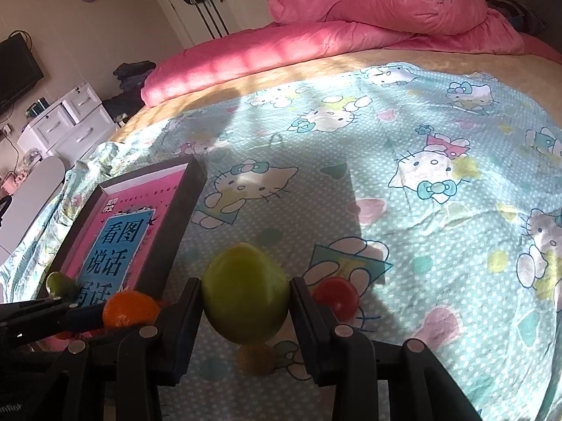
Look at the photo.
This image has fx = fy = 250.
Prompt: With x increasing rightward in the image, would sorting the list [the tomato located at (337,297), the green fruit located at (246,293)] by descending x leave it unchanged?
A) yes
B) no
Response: A) yes

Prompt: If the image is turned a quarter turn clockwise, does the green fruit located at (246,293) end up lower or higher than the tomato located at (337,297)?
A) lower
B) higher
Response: B) higher

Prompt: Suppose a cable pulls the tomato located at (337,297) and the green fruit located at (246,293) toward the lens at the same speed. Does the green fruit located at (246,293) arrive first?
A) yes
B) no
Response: A) yes

